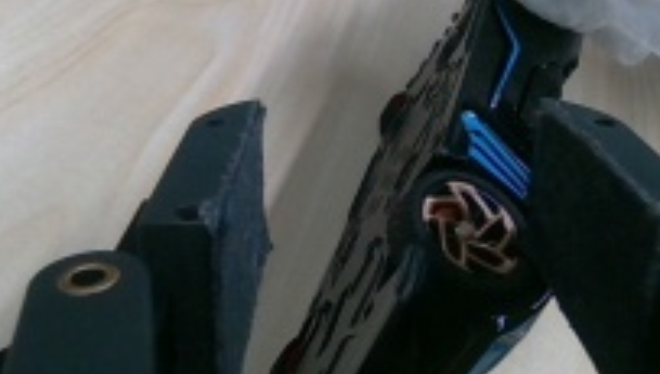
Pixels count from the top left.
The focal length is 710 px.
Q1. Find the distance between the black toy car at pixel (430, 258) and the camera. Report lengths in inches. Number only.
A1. 3.4

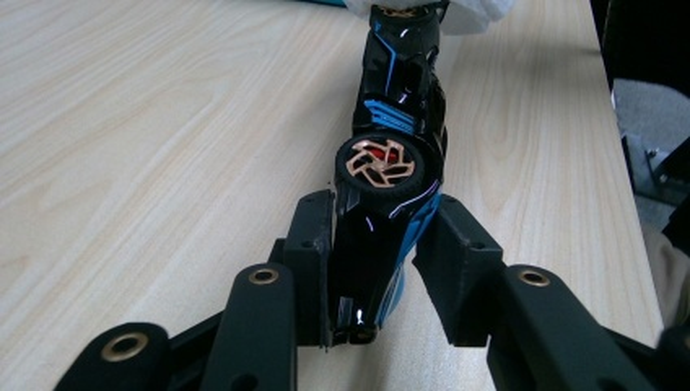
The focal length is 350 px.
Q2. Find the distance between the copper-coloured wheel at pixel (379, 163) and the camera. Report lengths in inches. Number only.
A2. 3.2

